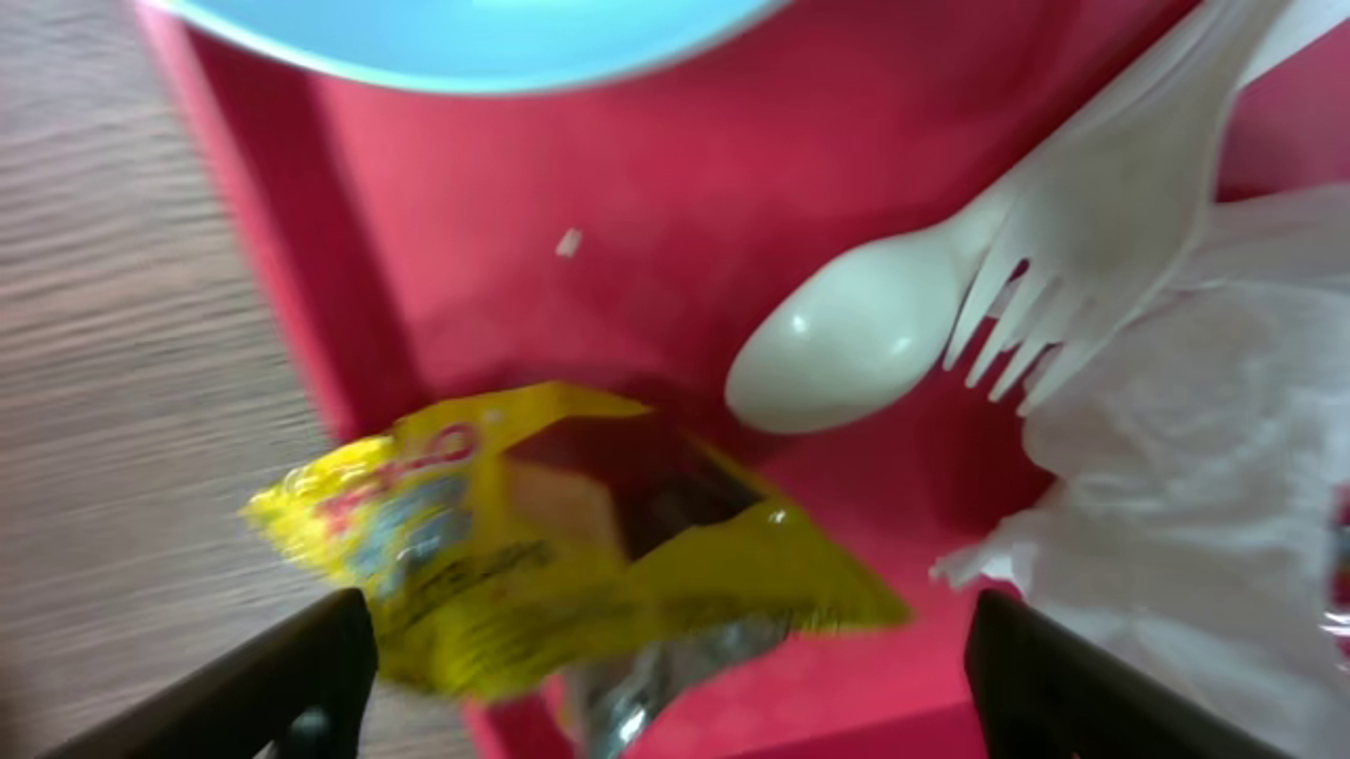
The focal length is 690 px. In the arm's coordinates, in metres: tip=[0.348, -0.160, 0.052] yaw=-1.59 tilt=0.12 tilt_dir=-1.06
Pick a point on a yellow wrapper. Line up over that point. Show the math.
Yellow wrapper: pixel (551, 536)
Where the gripper would land: (669, 623)
Error right in the image ≈ -0.016 m
Error up in the image ≈ 0.011 m
Image right, in the arm's axes = (cos(yaw), sin(yaw)) = (cos(-1.59), sin(-1.59)) = (-0.019, -1.000)
Image up, in the arm's axes = (-sin(yaw), cos(yaw)) = (1.000, -0.019)
Move = error right * image right + error up * image up = -0.016 * (-0.019, -1.000) + 0.011 * (1.000, -0.019) = (0.011, 0.016) m
Goal = tip + move = (0.348, -0.160) + (0.011, 0.016) = (0.359, -0.144) m
Length of the move = sqrt(0.011^2 + 0.016^2) = 0.019 m
Lined up already (within 0.02 m)? 0.019 < 0.02, so yes
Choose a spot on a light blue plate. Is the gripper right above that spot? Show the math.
Light blue plate: pixel (433, 45)
Where the gripper would land: (669, 623)
Error right in the image ≈ -0.027 m
Error up in the image ≈ 0.073 m
Image right, in the arm's axes = (cos(yaw), sin(yaw)) = (cos(-1.59), sin(-1.59)) = (-0.019, -1.000)
Image up, in the arm's axes = (-sin(yaw), cos(yaw)) = (1.000, -0.019)
Move = error right * image right + error up * image up = -0.027 * (-0.019, -1.000) + 0.073 * (1.000, -0.019) = (0.074, 0.026) m
Goal = tip + move = (0.348, -0.160) + (0.074, 0.026) = (0.422, -0.134) m
Length of the move = sqrt(0.074^2 + 0.026^2) = 0.078 m
Lined up (within 0.02 m)? 0.078 >= 0.02, so no
